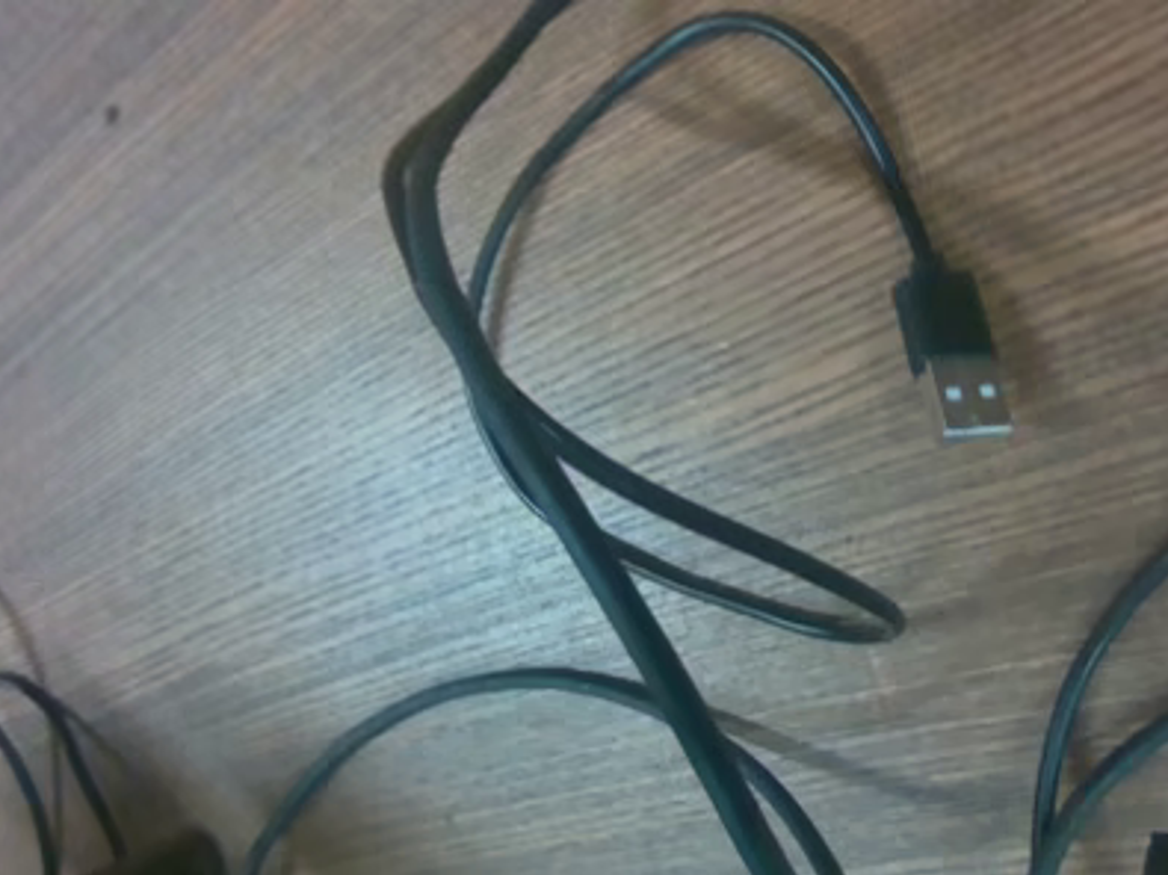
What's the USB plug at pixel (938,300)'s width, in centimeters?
I'd say 1.3 cm.
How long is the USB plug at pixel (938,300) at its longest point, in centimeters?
It's 3.0 cm long.
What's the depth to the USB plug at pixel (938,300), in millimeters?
Roughly 159 mm from the viewpoint.
